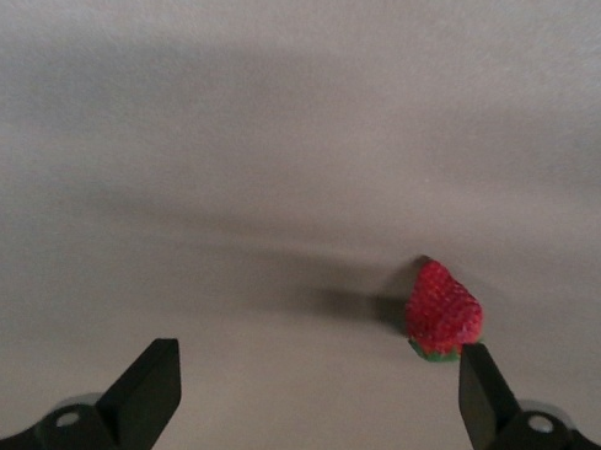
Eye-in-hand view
Question: What left/right and up/down correction puts the small red strawberry at (443, 316) dead ahead of the jaws, in centimetres? Leave out the unit. Count right and down as positive.
Answer: [4.5, -1.3]

Question: How much more forward travel do the fingers need to be level with the small red strawberry at (443, 316), in centimetres? Leave out the unit.
Answer: 1.8

